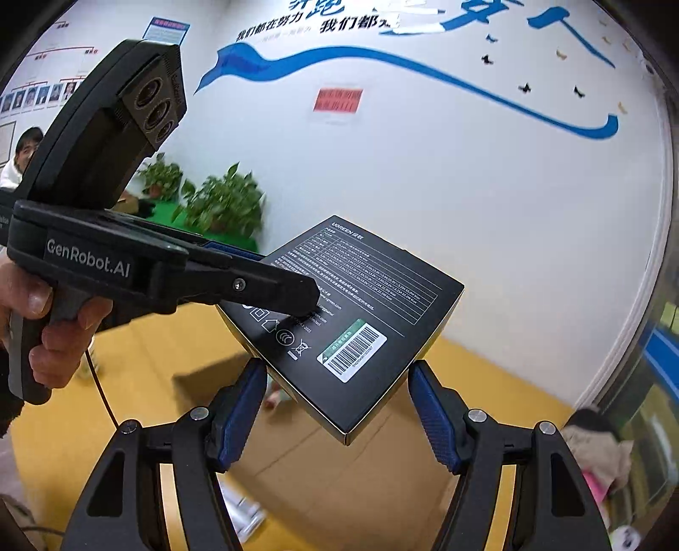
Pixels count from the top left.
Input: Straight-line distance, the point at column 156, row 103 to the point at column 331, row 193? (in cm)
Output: 102.9
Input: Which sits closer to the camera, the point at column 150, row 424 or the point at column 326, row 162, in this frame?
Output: point at column 150, row 424
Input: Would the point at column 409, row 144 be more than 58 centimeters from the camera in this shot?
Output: Yes
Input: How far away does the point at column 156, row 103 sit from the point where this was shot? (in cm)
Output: 6.5
